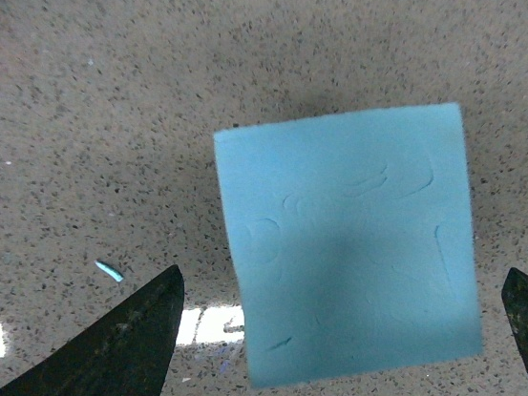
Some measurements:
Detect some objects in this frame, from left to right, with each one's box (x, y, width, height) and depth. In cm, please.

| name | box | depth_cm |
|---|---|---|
| small blue scrap | [95, 260, 29, 22] | 19.9 |
| blue foam block | [215, 104, 266, 282] | 8.8 |

